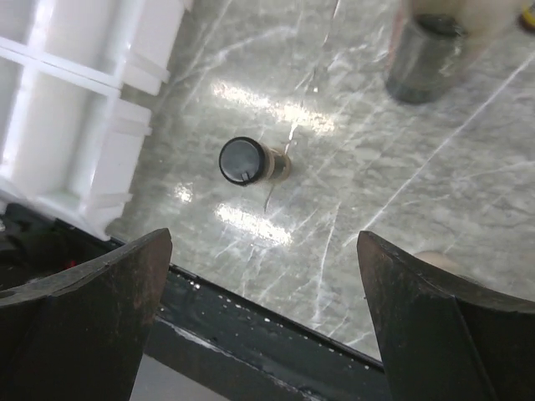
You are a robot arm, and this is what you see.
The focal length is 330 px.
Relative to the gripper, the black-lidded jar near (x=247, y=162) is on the left.
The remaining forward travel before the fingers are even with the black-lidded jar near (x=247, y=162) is twelve centimetres.
